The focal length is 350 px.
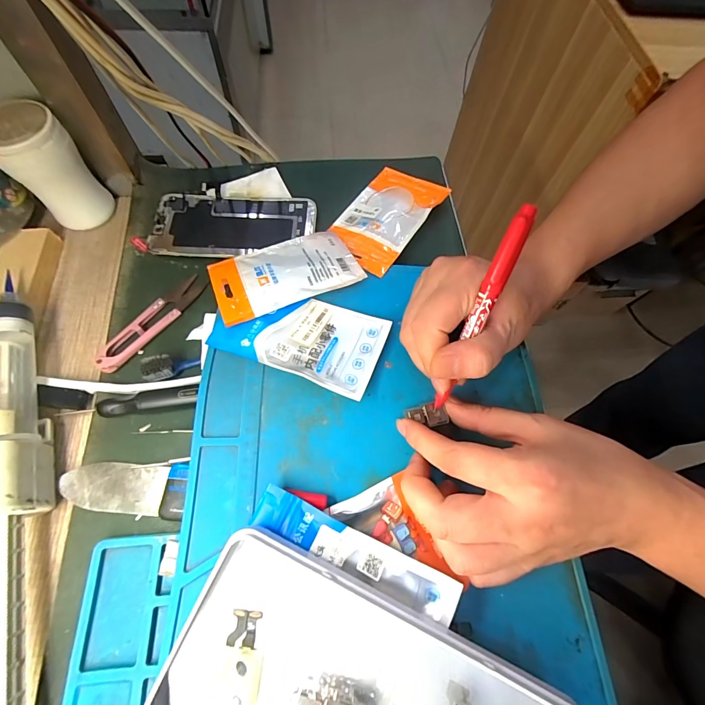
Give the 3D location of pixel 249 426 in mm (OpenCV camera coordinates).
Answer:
(-69, 50, 235)

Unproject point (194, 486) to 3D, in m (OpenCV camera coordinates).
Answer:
(-0.101, 0.086, 0.224)

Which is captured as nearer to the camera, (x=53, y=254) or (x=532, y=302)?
(x=532, y=302)

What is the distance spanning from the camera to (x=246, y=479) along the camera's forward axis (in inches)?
8.83

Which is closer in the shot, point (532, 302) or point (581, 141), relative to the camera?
point (532, 302)

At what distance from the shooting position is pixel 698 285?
1227mm

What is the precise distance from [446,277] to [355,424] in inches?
4.50

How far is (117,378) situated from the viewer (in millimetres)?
261

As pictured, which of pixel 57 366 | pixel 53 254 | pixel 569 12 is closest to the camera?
pixel 57 366

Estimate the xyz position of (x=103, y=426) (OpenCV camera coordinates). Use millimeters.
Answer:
(-177, 52, 247)

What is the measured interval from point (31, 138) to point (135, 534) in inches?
11.06

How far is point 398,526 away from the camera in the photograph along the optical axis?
0.212m

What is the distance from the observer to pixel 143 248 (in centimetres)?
30.7

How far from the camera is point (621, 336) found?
45.48 inches

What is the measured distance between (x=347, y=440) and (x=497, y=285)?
136mm

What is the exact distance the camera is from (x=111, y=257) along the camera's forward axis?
309 millimetres

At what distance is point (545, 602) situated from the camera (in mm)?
209

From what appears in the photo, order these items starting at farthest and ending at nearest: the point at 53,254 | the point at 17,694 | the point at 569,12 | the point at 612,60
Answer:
the point at 569,12 > the point at 612,60 > the point at 53,254 > the point at 17,694

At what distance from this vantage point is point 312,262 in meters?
0.286

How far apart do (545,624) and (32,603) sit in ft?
0.995

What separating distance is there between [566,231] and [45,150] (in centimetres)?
38.8

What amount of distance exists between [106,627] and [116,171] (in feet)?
1.142

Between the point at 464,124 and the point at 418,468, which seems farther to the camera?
the point at 464,124
